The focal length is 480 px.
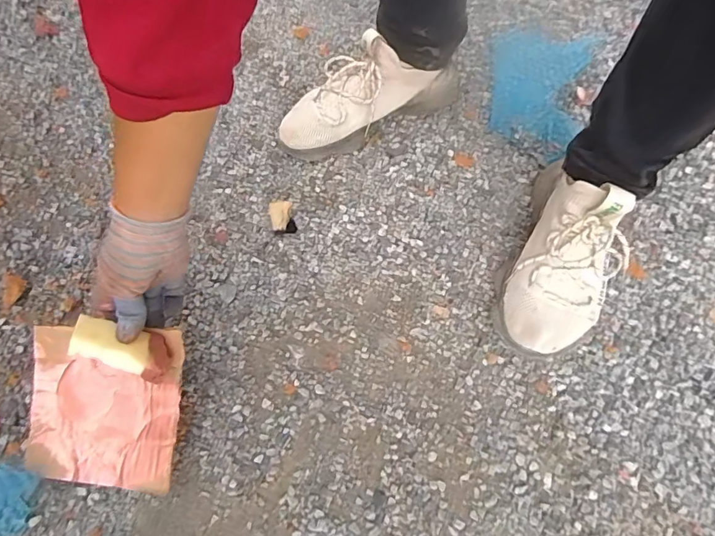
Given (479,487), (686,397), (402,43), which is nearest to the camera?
(479,487)

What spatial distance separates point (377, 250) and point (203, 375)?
0.251 m

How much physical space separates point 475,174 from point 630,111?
231 millimetres

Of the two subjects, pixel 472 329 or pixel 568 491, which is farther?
pixel 472 329

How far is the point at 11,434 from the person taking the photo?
46.4 centimetres

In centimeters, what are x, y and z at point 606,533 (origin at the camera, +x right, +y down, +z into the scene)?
(23.0, 24.7, 46.8)

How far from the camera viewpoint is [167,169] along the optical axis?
0.351 meters

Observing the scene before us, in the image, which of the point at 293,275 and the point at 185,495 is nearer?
the point at 185,495

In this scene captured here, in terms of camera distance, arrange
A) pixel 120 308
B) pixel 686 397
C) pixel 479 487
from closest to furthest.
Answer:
pixel 120 308 → pixel 479 487 → pixel 686 397

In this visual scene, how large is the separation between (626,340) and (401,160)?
341 millimetres

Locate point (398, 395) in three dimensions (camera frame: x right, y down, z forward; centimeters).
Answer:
(4.2, 13.5, 51.1)

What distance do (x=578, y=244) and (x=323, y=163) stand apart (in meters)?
0.333

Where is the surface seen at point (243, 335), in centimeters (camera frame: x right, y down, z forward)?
(-13.1, 7.7, 53.3)

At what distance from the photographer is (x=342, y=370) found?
1.705 feet

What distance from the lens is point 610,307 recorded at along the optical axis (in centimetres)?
57.7

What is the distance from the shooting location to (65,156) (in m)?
0.648

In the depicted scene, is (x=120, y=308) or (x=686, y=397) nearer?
(x=120, y=308)

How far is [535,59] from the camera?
0.737 metres

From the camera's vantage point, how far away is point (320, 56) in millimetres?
761

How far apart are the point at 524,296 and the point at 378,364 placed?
0.559 ft

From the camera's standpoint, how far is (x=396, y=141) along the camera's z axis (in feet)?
2.209

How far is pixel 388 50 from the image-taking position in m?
0.593

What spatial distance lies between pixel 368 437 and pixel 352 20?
0.660 metres
